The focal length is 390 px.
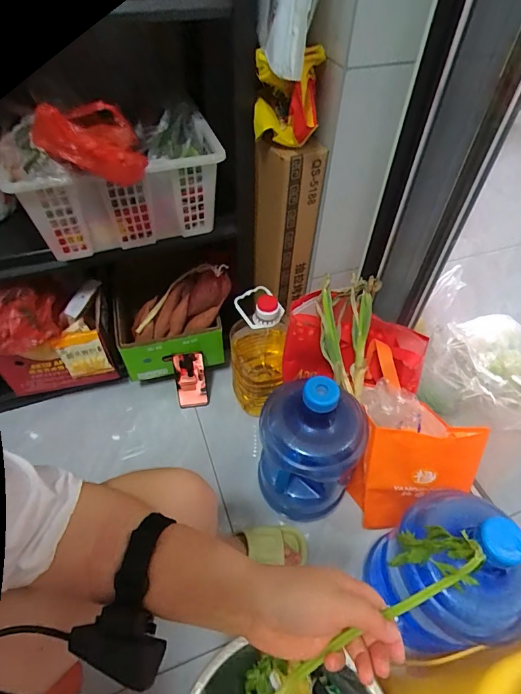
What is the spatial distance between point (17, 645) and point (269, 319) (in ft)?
2.076

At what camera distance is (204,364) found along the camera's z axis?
1.017 meters

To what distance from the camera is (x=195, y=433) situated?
3.464 feet

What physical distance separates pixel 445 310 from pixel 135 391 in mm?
972

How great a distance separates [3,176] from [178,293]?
447 mm

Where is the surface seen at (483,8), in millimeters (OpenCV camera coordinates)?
(319, -485, 565)

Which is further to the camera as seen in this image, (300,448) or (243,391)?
(243,391)

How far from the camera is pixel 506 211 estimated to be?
1541 millimetres

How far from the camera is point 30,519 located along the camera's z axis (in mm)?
322

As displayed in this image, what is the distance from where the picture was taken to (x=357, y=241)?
885 mm

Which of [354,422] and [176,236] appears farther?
[176,236]

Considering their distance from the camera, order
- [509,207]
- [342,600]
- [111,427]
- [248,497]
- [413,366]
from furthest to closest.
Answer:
[509,207] > [111,427] > [248,497] > [413,366] > [342,600]

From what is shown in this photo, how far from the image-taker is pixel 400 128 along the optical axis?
2.307 feet

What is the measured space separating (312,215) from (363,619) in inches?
27.06

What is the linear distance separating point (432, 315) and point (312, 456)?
2.530 feet

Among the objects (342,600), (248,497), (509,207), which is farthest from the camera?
(509,207)

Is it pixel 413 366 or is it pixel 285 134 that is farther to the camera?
pixel 413 366

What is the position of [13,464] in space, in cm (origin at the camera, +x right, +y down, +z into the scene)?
(-20.7, 9.9, 33.1)

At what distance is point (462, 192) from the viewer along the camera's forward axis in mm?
706

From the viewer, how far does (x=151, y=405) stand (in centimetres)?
108.2

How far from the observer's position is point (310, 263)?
0.904 meters

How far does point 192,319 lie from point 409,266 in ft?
1.737

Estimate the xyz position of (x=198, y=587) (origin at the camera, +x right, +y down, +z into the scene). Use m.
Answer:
(-0.049, 0.190, 0.311)
